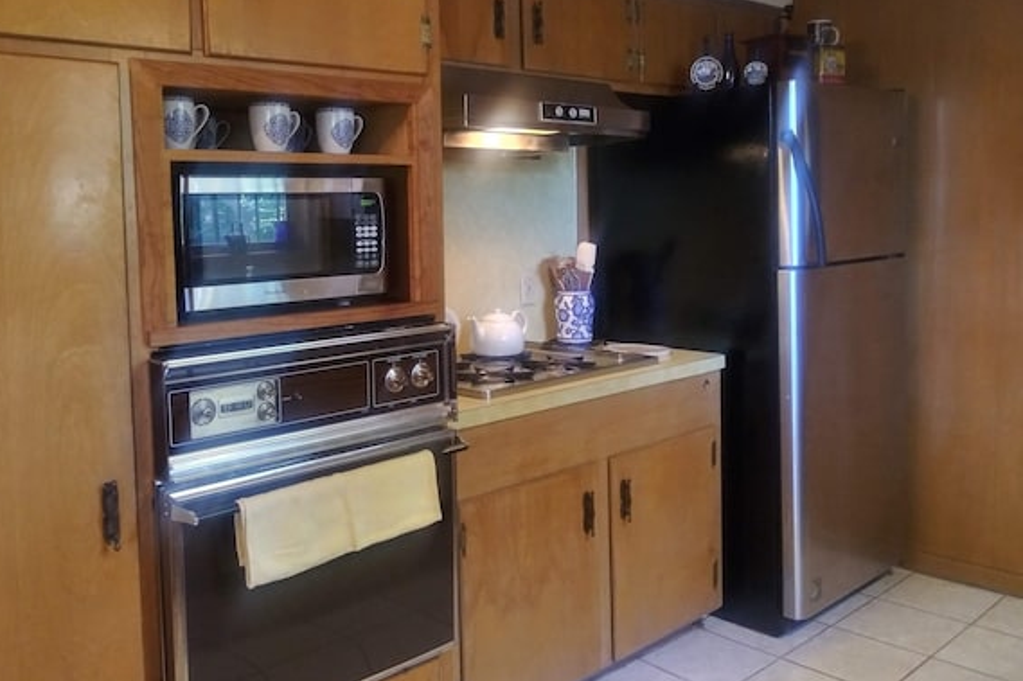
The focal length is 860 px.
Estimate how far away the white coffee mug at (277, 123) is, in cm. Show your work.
Edges: (248, 123), (301, 123)
Actual size ≈ 10.5 cm
Apparent size = 301 - 248 = 53 px
Depth = focal length · actual size / apparent size = 860 · 10.5 / 53 = 170.4 cm
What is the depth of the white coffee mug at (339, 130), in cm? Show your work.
Edges: (315, 127), (364, 127)
Actual size ≈ 10.3 cm
Apparent size = 364 - 315 = 49 px
Depth = focal length · actual size / apparent size = 860 · 10.3 / 49 = 180.8 cm
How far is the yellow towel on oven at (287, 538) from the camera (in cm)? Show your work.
Edges: (236, 547), (350, 516)
Actual size ≈ 21.5 cm
Apparent size = √((350 - 236)² + (547 - 516)²) = 118 px
Depth = focal length · actual size / apparent size = 860 · 21.5 / 118 = 156.7 cm
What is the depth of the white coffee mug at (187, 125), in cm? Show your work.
Edges: (186, 96), (186, 149)
Actual size ≈ 10.0 cm
Apparent size = 149 - 96 = 53 px
Depth = focal length · actual size / apparent size = 860 · 10.0 / 53 = 162.3 cm
